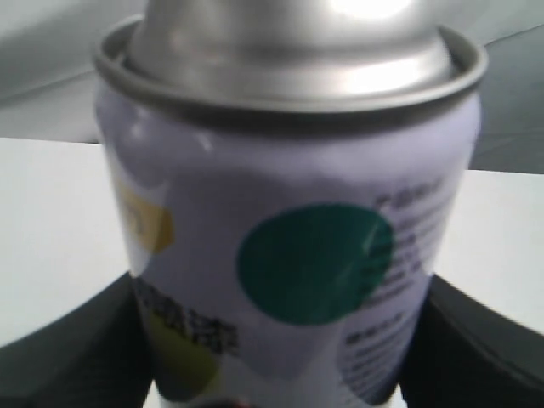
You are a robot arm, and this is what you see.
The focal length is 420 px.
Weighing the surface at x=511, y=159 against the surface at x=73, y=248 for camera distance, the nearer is the surface at x=73, y=248.
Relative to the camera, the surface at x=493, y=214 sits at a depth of 51.4 cm.
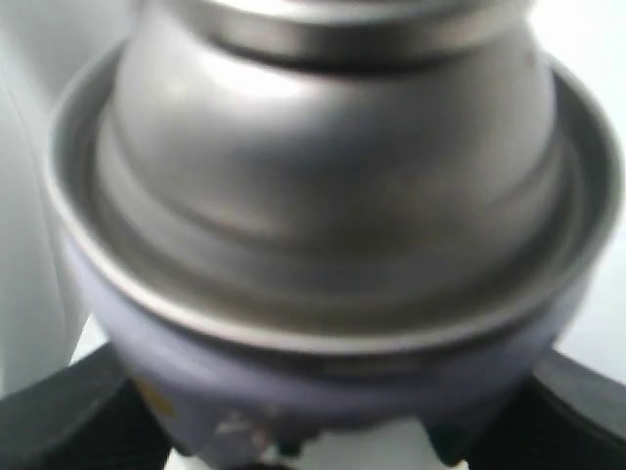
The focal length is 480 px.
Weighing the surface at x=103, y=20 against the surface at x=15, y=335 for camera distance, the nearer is the surface at x=103, y=20.
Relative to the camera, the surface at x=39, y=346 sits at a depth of 79.0 cm.
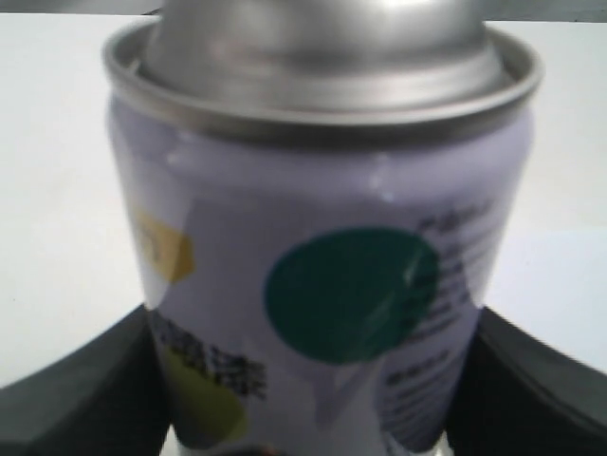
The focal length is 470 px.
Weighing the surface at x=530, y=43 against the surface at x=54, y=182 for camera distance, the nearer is the surface at x=54, y=182.
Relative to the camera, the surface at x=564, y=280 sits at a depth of 22.6 cm.
